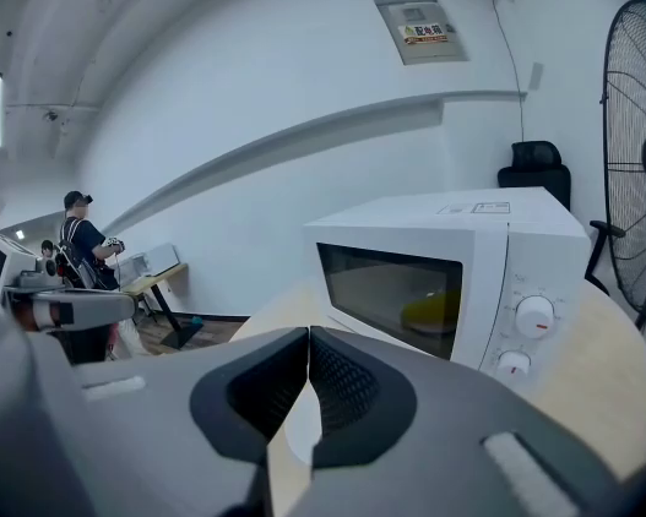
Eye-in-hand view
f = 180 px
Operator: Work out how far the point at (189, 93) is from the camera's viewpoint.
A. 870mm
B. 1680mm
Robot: A
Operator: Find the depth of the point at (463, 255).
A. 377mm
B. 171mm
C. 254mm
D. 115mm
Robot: B
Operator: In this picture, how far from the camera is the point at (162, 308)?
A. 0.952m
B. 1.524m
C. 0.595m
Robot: B
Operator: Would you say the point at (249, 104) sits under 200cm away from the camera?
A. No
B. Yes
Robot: B
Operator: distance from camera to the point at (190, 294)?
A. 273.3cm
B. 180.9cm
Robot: B
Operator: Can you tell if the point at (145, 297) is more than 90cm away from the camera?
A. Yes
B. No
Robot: A
